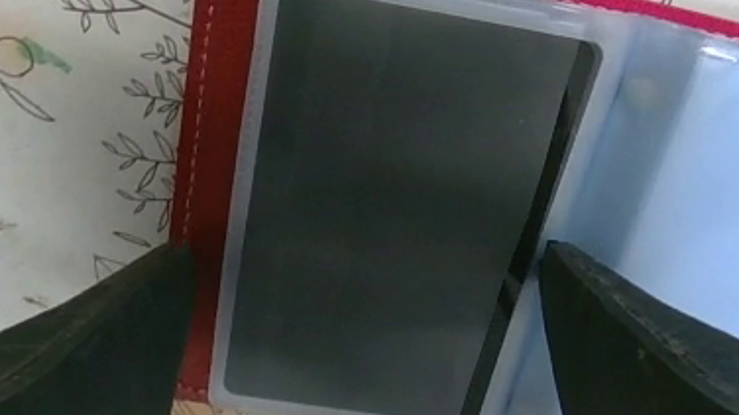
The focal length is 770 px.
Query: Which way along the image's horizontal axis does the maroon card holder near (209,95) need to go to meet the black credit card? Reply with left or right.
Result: right
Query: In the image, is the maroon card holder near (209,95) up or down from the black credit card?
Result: up
